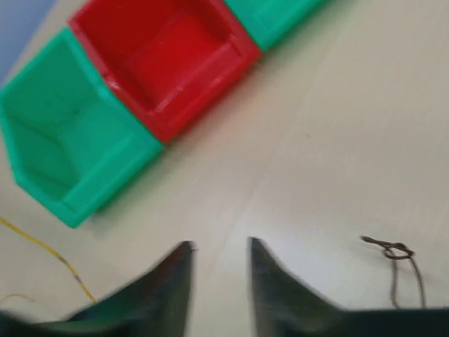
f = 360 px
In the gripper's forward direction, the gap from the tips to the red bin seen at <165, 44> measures 323mm.
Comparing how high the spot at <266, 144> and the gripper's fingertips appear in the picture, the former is higher.
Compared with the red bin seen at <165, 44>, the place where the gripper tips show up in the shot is lower.
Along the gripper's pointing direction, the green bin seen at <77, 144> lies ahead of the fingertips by 242mm.
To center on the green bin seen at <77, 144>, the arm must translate left.
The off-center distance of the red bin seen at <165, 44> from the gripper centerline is 71mm to the left.
